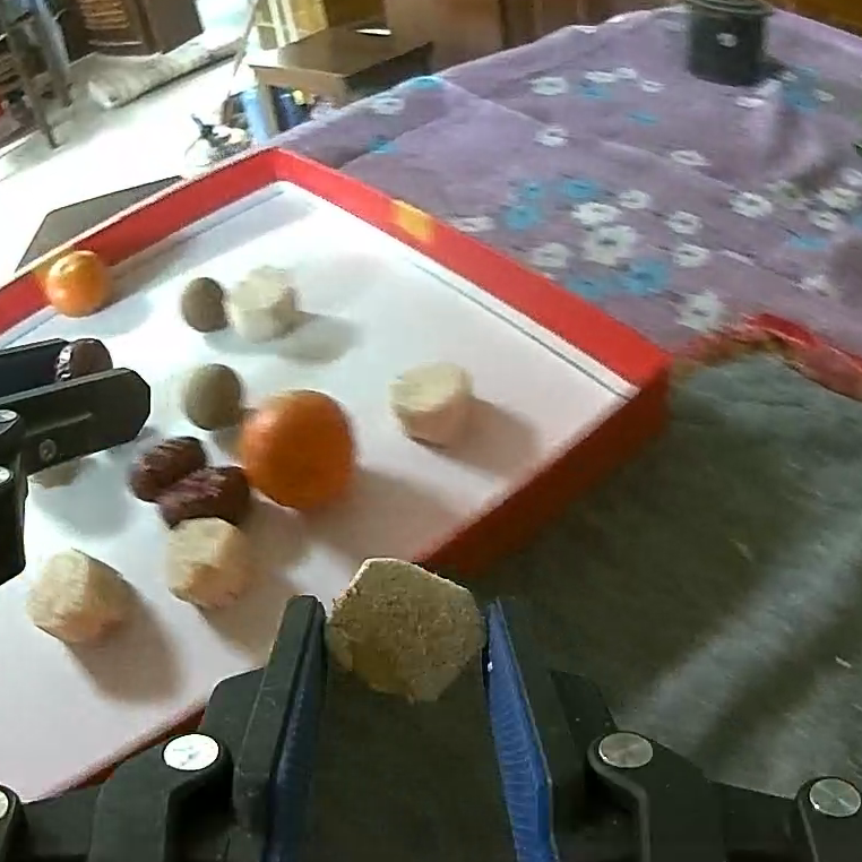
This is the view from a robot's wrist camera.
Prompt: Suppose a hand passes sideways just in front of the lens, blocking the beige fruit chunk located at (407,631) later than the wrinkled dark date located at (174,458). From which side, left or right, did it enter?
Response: left

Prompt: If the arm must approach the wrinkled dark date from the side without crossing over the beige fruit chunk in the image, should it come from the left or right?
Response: left

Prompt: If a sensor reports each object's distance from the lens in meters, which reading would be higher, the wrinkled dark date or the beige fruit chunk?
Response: the wrinkled dark date

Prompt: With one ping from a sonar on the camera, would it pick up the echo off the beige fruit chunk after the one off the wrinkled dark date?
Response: no

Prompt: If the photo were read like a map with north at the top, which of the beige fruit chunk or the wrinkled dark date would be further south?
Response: the beige fruit chunk

